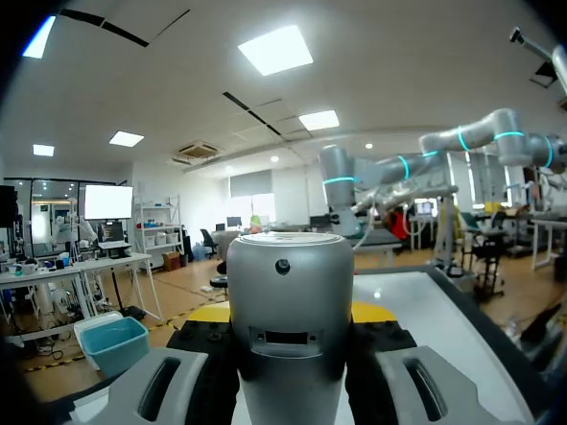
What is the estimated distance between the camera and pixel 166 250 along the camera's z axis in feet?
14.104

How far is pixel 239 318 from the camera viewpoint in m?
0.071

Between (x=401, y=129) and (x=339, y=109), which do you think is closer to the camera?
(x=339, y=109)

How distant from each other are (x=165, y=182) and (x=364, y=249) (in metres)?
4.960

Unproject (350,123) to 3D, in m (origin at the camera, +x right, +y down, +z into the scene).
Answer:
(1.217, -1.657, 3.350)

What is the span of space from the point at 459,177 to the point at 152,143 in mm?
6932

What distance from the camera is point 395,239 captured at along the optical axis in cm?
160.2

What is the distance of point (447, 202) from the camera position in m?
1.724

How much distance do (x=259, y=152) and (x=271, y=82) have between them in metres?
2.340

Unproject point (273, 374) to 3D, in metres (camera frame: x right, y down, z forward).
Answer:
(-0.005, 0.064, 0.062)

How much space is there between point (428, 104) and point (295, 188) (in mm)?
3650

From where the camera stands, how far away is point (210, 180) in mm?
5863

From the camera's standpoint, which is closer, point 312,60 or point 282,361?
point 282,361

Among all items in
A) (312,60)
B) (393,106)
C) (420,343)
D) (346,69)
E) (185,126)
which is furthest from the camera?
(185,126)

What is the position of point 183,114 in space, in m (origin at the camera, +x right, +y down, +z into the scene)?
(-1.502, -1.453, 2.514)

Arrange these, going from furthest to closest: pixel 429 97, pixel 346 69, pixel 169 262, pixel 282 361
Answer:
pixel 169 262 > pixel 429 97 > pixel 346 69 > pixel 282 361

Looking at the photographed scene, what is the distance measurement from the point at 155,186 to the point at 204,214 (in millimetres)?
1703

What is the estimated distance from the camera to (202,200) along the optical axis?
5592mm

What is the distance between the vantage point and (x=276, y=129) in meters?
3.601

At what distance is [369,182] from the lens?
613mm

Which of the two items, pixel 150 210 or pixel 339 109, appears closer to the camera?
pixel 339 109

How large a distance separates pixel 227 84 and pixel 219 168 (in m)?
3.351

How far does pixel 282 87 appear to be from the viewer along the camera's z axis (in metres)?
2.253
